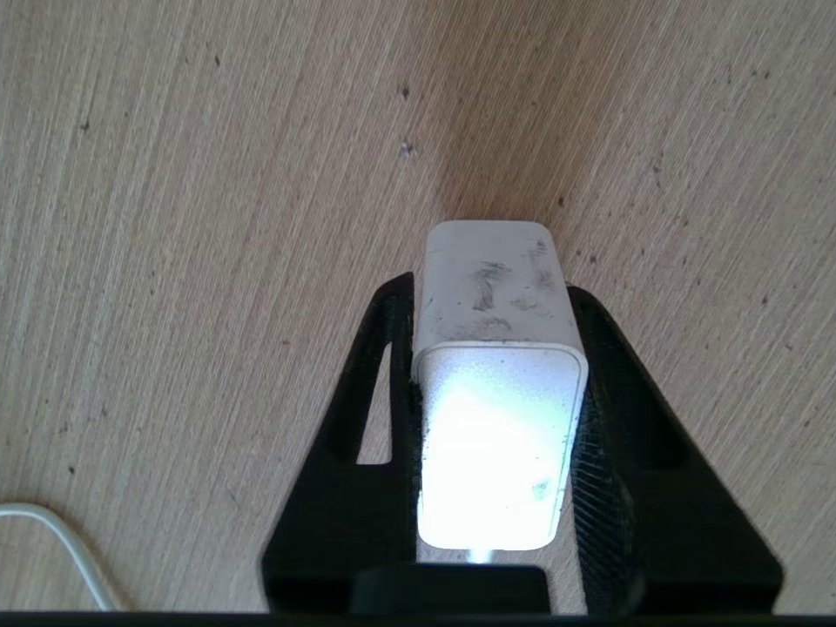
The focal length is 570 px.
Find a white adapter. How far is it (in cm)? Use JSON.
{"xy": [500, 362], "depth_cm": 9.4}
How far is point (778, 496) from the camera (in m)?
0.161
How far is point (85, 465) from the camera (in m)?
0.162
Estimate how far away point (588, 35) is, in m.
0.126
